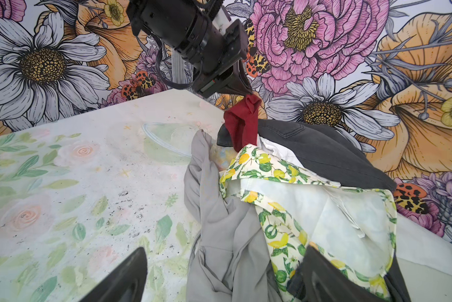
Looking at the image, is the lemon-print cloth at (344, 219) situated on the gripper's left or right? Answer: Right
Tell me the sideways offset of the dark charcoal garment at (323, 151) relative to the end effector. Measure in cm. Answer: Right 22.1 centimeters
What translation, sideways and vertical only, points the jaws at the light grey garment at (230, 266) in cm? Answer: Right 1.1 centimeters; down 18.3 centimeters
The light grey garment at (230, 266): how far in front of the fingers, along the direction the hand points in cm? Answer: 11.1 centimeters
gripper pushed 20 centimeters where it points... still short of the lemon-print cloth at (344, 219)? Write 1 for yes and 0 for no. Answer: 0
Question for the scene: gripper goes 13 centimeters ahead in its facing direction — is the dark charcoal garment at (323, 151) still beyond it? Write 1 for yes and 0 for no. Answer: 1
